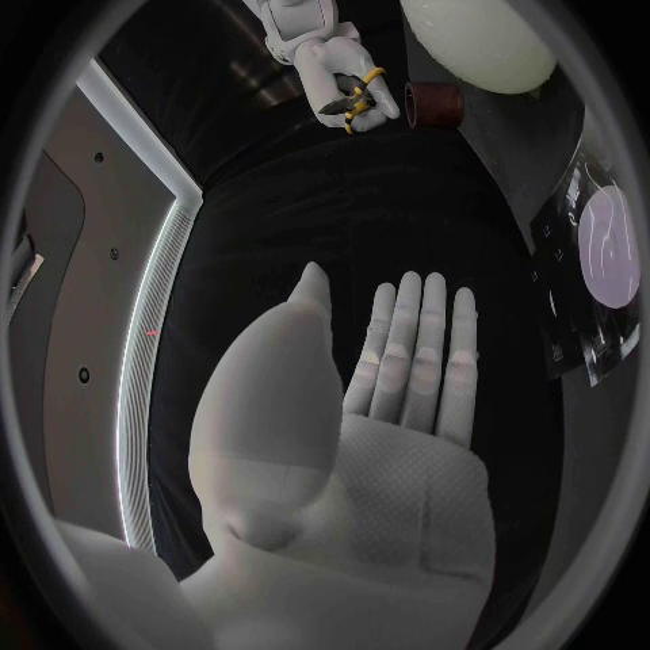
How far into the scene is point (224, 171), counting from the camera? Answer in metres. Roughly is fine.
1.13 metres
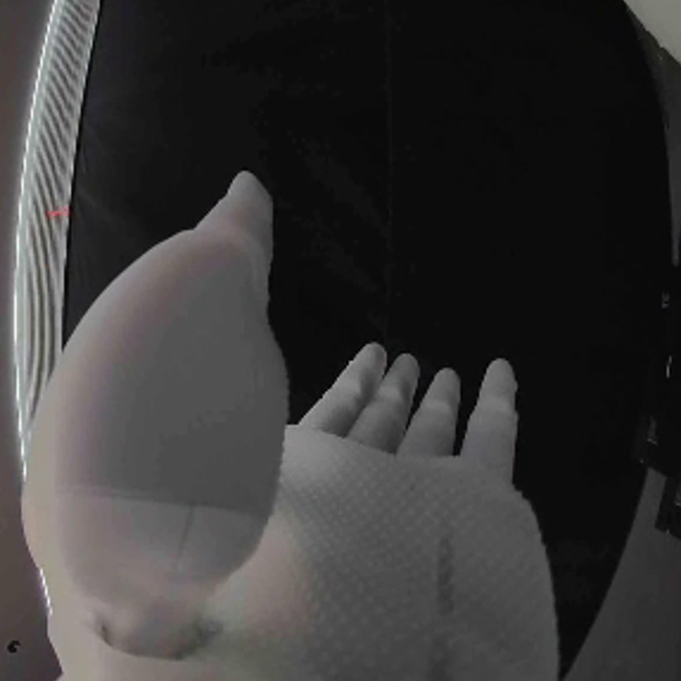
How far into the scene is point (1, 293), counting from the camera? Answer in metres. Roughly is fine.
0.75 metres
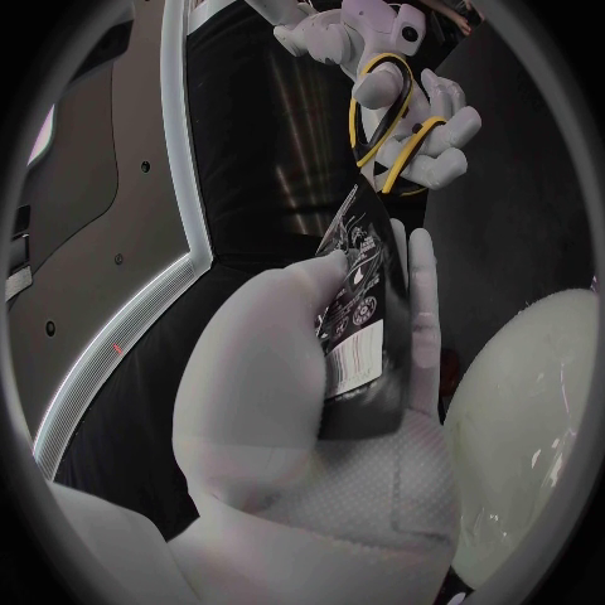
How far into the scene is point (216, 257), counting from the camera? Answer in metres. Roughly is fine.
1.49 metres
